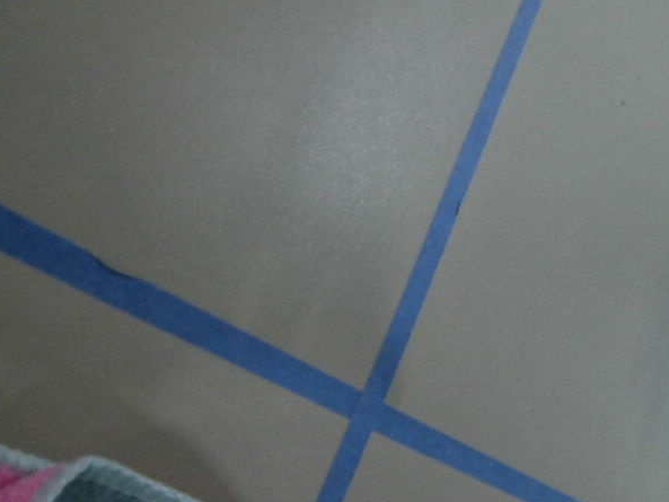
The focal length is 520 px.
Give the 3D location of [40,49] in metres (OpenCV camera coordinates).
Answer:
(-0.081, -0.056, 0.144)

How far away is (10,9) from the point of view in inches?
5.55

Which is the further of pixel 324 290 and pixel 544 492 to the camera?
pixel 544 492

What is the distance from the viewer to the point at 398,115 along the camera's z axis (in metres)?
0.201

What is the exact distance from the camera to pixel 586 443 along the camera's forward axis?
242mm

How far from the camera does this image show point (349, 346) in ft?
0.607

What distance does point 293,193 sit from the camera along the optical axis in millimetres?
178

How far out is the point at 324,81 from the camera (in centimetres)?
18.6

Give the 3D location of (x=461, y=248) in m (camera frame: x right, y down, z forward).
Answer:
(0.052, -0.001, 0.212)

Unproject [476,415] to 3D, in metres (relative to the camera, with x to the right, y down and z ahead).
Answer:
(0.057, 0.067, 0.211)

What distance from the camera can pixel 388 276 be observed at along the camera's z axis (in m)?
0.194

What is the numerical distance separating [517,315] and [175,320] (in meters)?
0.144

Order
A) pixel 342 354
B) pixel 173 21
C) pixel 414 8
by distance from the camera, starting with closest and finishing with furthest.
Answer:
pixel 173 21
pixel 342 354
pixel 414 8

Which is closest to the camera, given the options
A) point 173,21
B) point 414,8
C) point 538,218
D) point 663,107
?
point 173,21

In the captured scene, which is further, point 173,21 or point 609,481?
point 609,481

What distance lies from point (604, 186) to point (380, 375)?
0.155 metres

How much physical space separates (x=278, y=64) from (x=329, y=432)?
12.7cm

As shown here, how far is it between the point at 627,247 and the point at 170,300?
0.226m

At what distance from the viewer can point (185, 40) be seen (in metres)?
0.163

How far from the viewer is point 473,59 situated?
0.221 metres

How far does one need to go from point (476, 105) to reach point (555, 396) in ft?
0.436

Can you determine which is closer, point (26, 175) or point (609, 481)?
point (26, 175)

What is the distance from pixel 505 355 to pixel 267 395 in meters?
0.107
